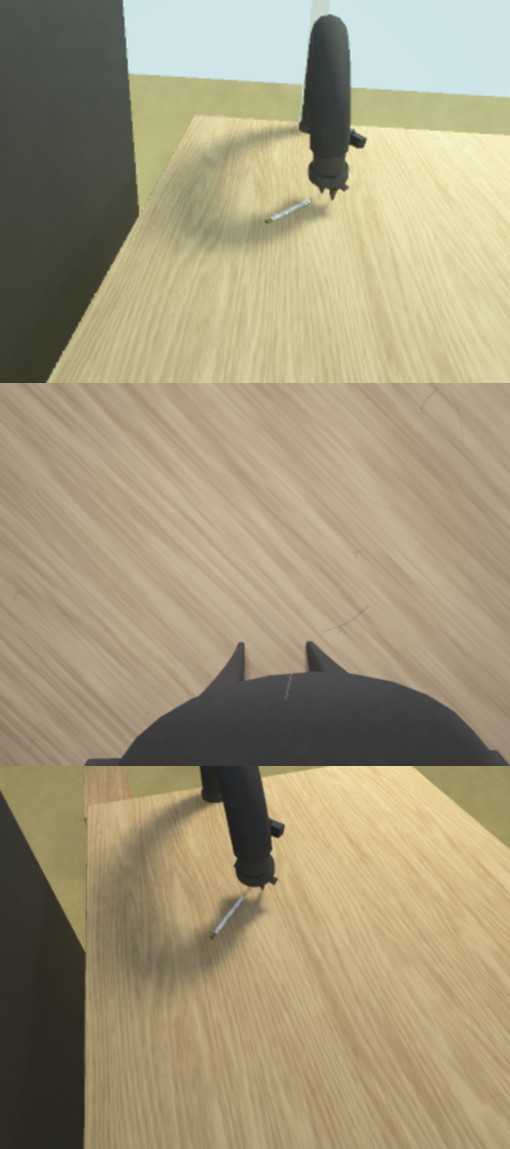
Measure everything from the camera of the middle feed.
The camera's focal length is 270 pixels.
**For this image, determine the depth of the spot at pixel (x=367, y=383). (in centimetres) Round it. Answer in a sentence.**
The camera sees the spot at pixel (x=367, y=383) at a depth of 11 centimetres.

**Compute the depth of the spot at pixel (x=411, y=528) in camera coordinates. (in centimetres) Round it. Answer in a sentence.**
Looking through the camera, the spot at pixel (x=411, y=528) is about 11 centimetres away.

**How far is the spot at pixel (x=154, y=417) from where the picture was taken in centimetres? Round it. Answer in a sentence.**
The camera is separated from the spot at pixel (x=154, y=417) by 12 centimetres.

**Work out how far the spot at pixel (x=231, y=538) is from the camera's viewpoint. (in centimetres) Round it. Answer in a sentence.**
The distance between the lens and the spot at pixel (x=231, y=538) is 12 centimetres.

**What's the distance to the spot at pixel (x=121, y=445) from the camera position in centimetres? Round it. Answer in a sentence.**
The picture puts the spot at pixel (x=121, y=445) at a depth of 12 centimetres.

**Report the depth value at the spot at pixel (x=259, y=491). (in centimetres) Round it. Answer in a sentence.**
As far as I can tell, the spot at pixel (x=259, y=491) is 12 centimetres from the camera.

